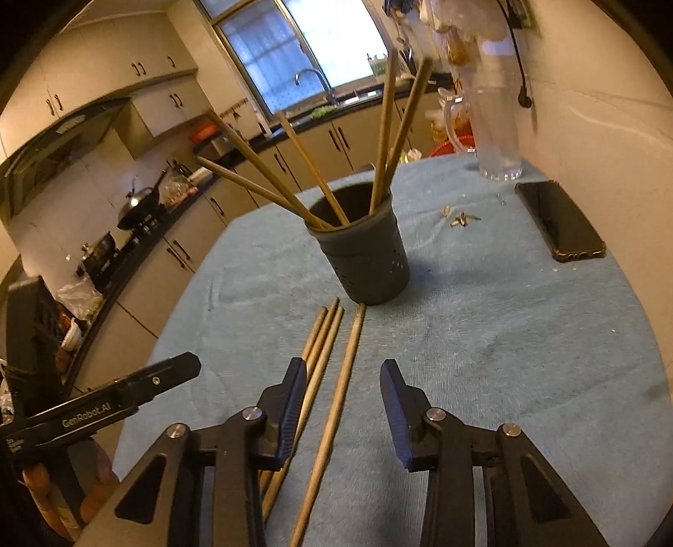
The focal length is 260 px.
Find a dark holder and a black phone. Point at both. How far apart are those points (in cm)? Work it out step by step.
Dark holder: at (365, 253), depth ≈ 21.5 cm
Black phone: at (555, 224), depth ≈ 21.8 cm
Gap across the image ≈ 23.7 cm
Depth gap = 21.8 - 21.5 = 0.3 cm
Total distance = √(gap across the image² + depth gap²) = √(23.7² + 0.3²) = 23.7 cm
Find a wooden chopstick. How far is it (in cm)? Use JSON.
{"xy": [342, 384], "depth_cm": 21.2}
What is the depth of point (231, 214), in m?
1.435
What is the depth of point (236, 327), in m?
0.327
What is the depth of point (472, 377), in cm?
17.5
